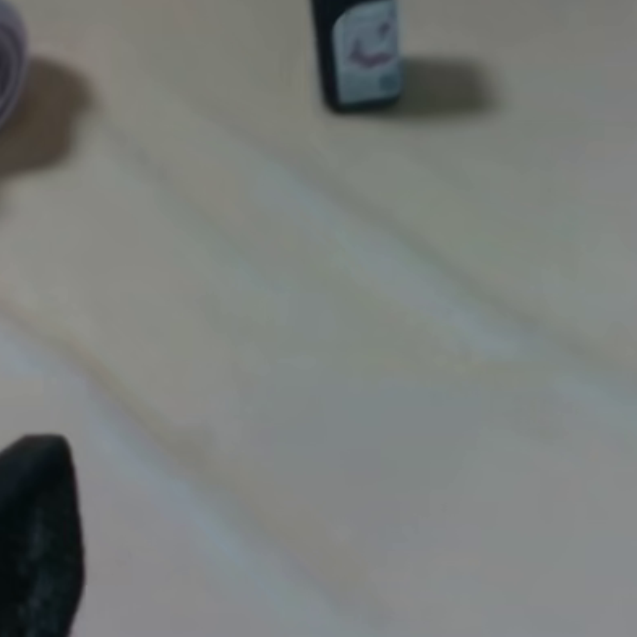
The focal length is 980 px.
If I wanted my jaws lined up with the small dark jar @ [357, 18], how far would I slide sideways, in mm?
12 millimeters left
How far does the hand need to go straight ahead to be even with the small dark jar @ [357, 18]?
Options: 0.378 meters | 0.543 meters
0.378 meters
